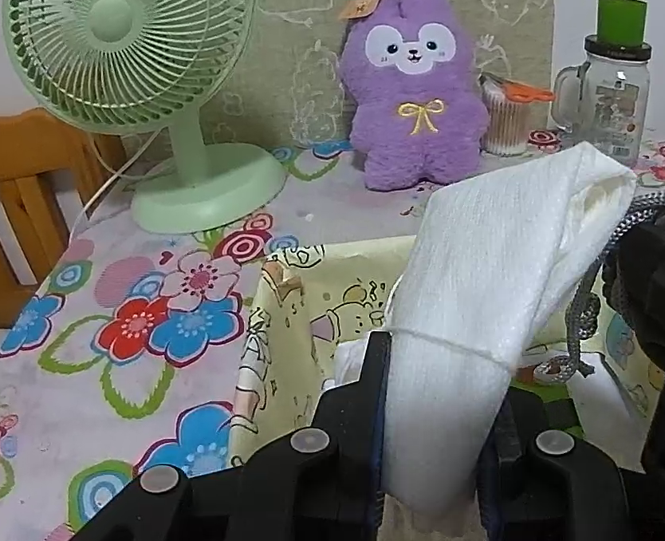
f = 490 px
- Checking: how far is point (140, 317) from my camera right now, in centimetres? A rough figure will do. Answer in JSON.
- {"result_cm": 36}
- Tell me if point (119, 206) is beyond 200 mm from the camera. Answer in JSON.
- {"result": true}
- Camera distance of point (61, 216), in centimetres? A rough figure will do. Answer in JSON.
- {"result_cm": 66}
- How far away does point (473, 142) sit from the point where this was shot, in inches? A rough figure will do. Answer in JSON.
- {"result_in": 18}
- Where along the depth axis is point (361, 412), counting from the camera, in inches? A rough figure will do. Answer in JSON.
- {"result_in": 3}
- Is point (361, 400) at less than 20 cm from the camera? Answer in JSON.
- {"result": true}
